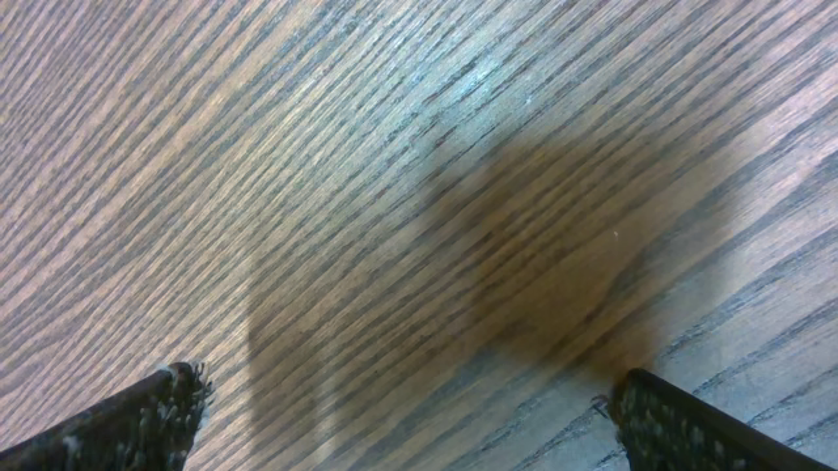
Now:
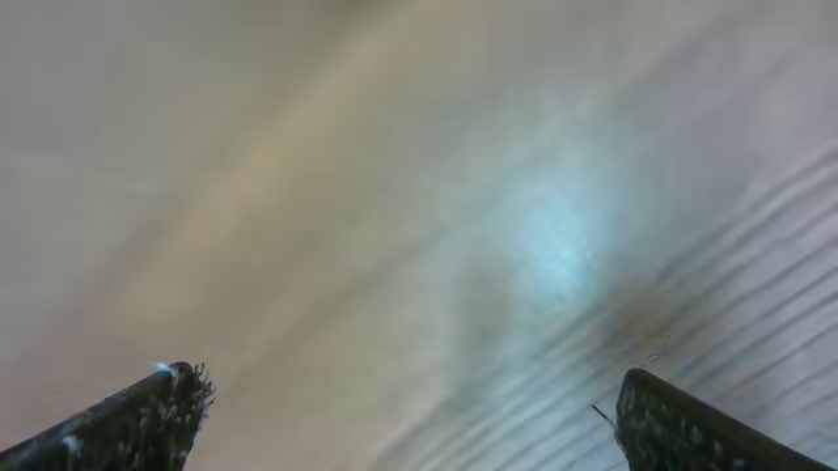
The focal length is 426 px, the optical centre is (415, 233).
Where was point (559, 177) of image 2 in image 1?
[398, 80]
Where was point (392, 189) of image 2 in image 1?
[68, 136]
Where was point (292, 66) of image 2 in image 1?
out of view
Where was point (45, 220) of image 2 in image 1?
out of view
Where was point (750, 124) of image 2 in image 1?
out of view
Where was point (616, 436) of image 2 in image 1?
on the gripper
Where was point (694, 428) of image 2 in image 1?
on the gripper
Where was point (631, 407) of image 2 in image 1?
on the gripper
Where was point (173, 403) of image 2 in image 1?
on the gripper
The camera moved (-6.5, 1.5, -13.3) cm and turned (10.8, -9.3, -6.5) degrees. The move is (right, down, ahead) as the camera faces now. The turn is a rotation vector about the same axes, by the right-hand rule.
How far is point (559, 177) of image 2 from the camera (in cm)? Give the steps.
Same point in image 1: (398, 80)
Lens distortion: small
Without the rotation = (398, 80) rotated by (-10.8, 9.3, 6.5) degrees = (479, 168)
Parallax in x = 479 - 559 = -80 px
Pixels from centre = 479 - 415 = 64 px
Depth = (focal length * move right - pixels from centre * move ahead) / parallax = (426 * (-6.5) - 64 * (-13.3)) / (-80) = (-2769 - (-851.2)) / (-80) = -1917.8 / (-80) = 24.0 cm
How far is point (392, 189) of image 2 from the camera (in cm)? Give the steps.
Same point in image 1: (68, 136)
Lens distortion: small
Without the rotation = (68, 136) rotated by (-10.8, 9.3, 6.5) degrees = (185, 194)
Parallax in x = 185 - 392 = -207 px
Pixels from centre = 185 - 415 = -230 px
Depth = (focal length * move right - pixels from centre * move ahead) / parallax = (426 * (-6.5) - (-230) * (-13.3)) / (-207) = (-2769 - 3059) / (-207) = -5828 / (-207) = 28.2 cm
